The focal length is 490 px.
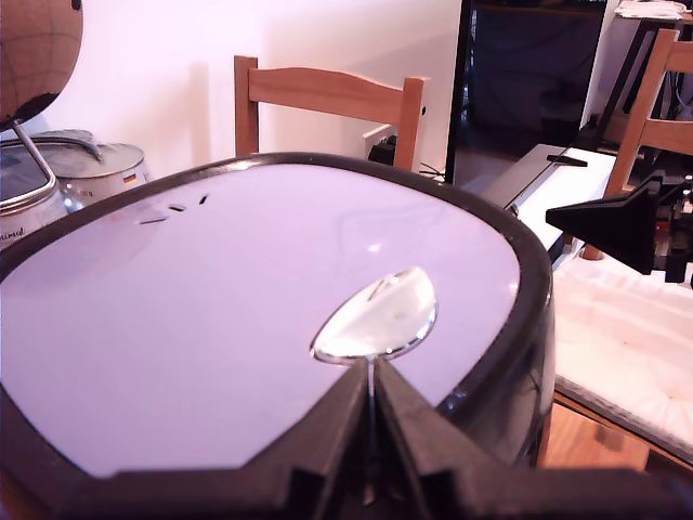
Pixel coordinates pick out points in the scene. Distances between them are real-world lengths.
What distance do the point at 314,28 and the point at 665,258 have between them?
2.840 ft

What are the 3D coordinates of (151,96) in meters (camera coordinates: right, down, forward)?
(-0.313, -0.254, 0.772)

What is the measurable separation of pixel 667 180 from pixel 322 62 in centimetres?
85.6

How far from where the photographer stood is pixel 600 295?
974 mm

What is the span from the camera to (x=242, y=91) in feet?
2.655

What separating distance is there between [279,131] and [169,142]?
0.271 metres

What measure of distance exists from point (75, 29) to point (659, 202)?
2.225 ft

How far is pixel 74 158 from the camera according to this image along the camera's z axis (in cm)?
54.6

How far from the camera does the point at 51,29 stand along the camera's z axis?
0.589m

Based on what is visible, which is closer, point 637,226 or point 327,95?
point 637,226

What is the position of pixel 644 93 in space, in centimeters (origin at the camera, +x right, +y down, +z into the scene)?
(54.6, -30.7, 91.4)

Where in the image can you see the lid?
(250,326)

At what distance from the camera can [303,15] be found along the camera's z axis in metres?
0.979

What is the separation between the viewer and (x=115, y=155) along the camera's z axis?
0.554m

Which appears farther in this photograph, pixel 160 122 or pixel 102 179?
pixel 160 122

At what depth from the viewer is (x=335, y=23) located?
1061mm

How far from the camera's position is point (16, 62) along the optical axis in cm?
57.1

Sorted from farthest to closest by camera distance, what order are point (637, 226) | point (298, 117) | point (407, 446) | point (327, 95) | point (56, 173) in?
point (298, 117), point (327, 95), point (56, 173), point (637, 226), point (407, 446)
